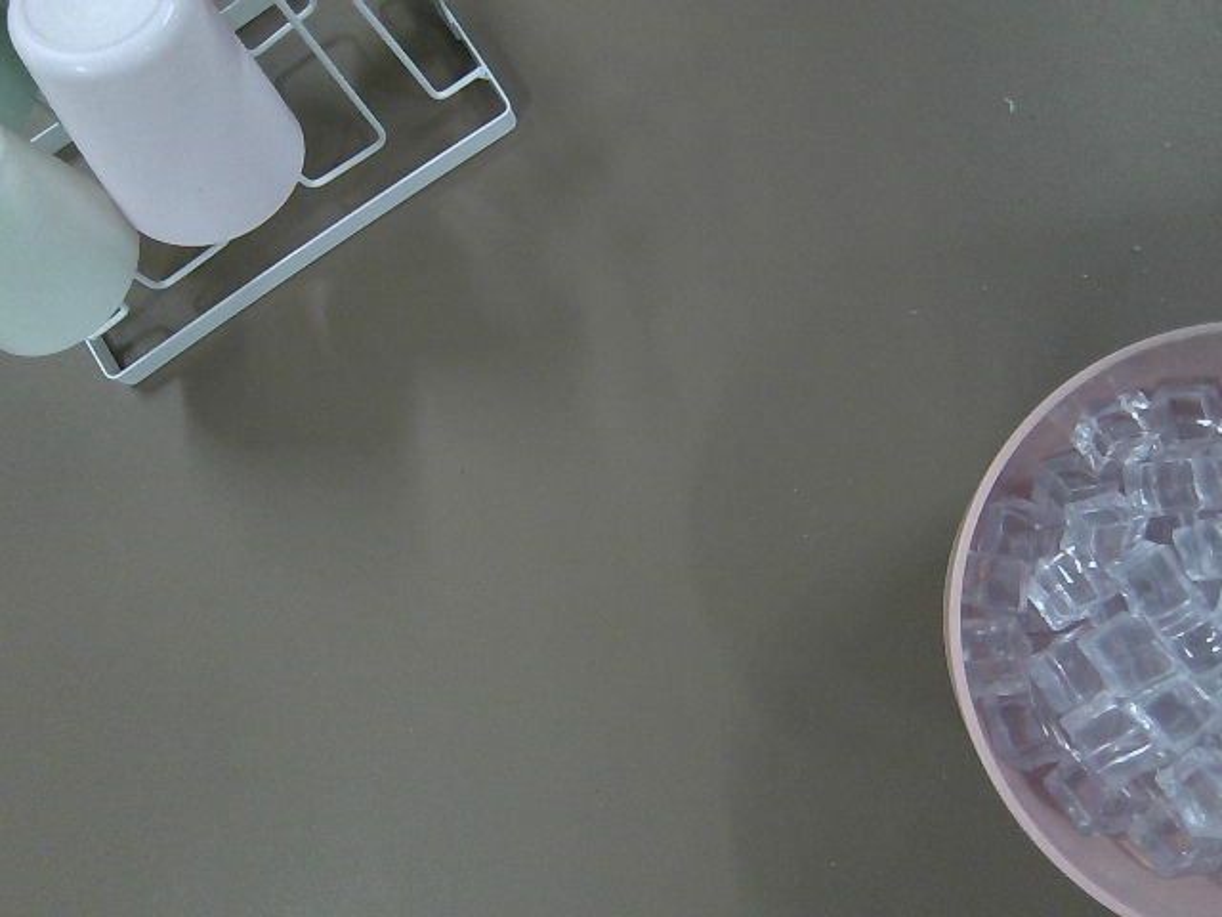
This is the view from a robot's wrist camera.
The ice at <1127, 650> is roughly 2.3 cm across.
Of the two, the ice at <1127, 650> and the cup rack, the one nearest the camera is the ice.
